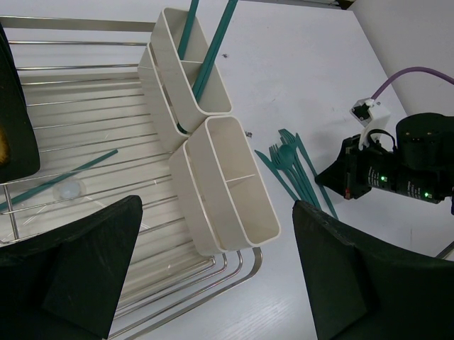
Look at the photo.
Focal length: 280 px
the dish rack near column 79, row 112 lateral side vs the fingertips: left
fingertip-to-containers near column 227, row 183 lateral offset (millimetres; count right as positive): 6
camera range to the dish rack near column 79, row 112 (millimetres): 373
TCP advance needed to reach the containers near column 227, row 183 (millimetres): 81
